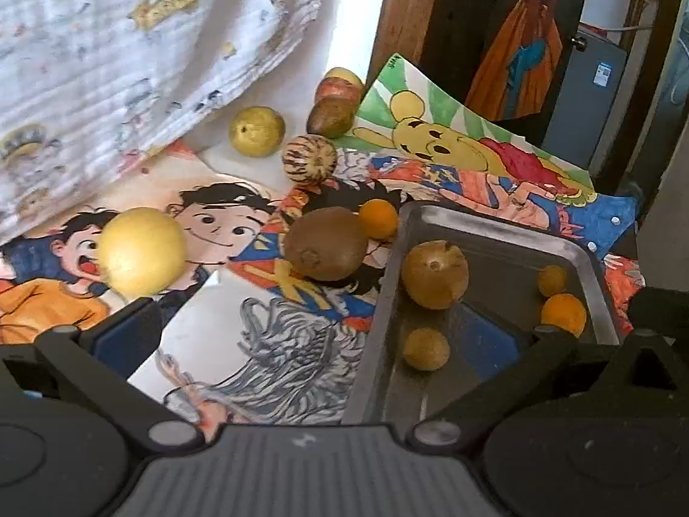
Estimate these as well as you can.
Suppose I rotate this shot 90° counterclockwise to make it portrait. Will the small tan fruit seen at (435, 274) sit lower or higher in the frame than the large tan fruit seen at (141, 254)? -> higher
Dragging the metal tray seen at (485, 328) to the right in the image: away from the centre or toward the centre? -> away from the centre
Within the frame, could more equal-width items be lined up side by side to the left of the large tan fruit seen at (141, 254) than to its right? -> no
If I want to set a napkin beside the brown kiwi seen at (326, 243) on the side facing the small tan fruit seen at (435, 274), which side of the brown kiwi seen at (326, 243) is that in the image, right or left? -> right
